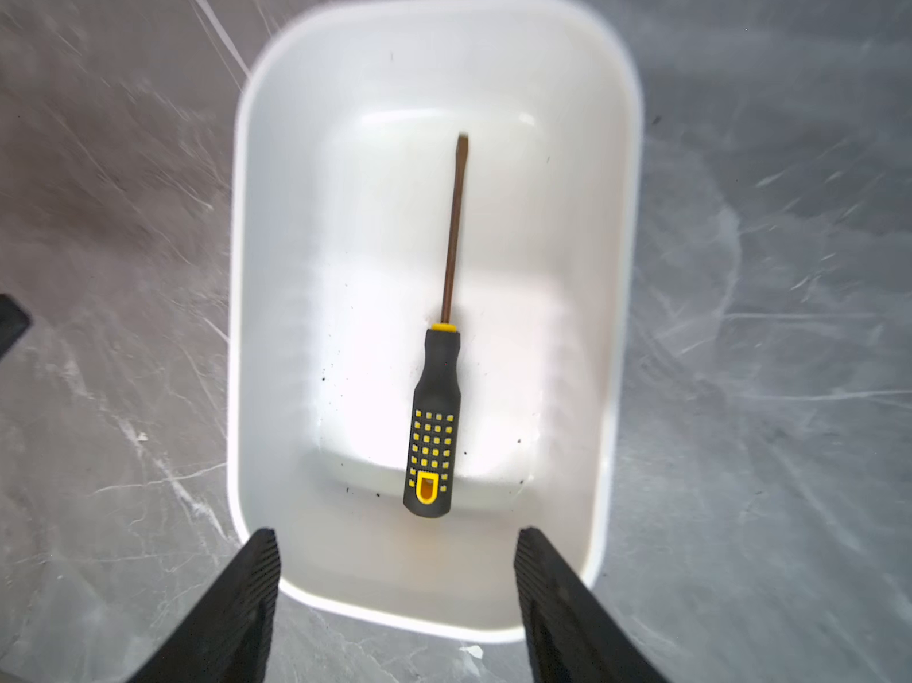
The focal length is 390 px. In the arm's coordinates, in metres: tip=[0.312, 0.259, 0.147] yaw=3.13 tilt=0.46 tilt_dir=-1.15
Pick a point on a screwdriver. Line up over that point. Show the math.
Screwdriver: at (434, 414)
Spot straight below the gripper: (443, 424)
Gap right in the picture ≈ -0.005 m
Gap up in the picture ≈ 0.005 m
Picture right, in the arm's axes = (cos(yaw), sin(yaw)) = (cos(3.13), sin(3.13)) = (-1.000, 0.012)
Picture up, in the arm's axes = (-sin(yaw), cos(yaw)) = (-0.012, -1.000)
Move = gap right * picture right + gap up * picture up = -0.005 * (-1.000, 0.012) + 0.005 * (-0.012, -1.000) = (0.005, -0.005) m
New position = tip + move = (0.312, 0.259) + (0.005, -0.005) = (0.317, 0.254) m
Distance to move = sqrt(0.005^2 + (-0.005)^2) = 0.007 m
Lined up before the move (within 0.02 m)? 0.007 < 0.02, so yes
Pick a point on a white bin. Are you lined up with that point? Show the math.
White bin: at (377, 77)
Spot straight below the gripper: (443, 424)
Gap right in the picture ≈ -0.034 m
Gap up in the picture ≈ 0.164 m
Picture right, in the arm's axes = (cos(yaw), sin(yaw)) = (cos(3.13), sin(3.13)) = (-1.000, 0.012)
Picture up, in the arm's axes = (-sin(yaw), cos(yaw)) = (-0.012, -1.000)
Move = gap right * picture right + gap up * picture up = -0.034 * (-1.000, 0.012) + 0.164 * (-0.012, -1.000) = (0.032, -0.164) m
New position = tip + move = (0.312, 0.259) + (0.032, -0.164) = (0.344, 0.095) m
Distance to move = sqrt(0.032^2 + (-0.164)^2) = 0.167 m
Lined up (within 0.02 m)? 0.167 >= 0.02, so no
